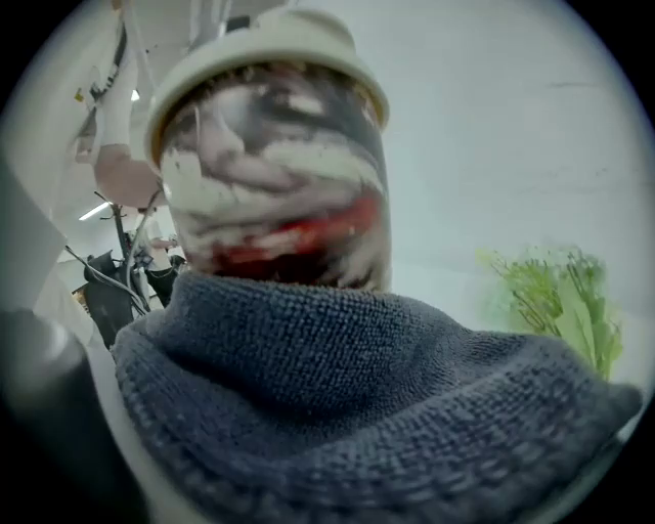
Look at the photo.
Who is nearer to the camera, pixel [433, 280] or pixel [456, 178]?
pixel [456, 178]

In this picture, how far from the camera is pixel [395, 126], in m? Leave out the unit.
0.270

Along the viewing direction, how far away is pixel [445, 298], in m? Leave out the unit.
0.285

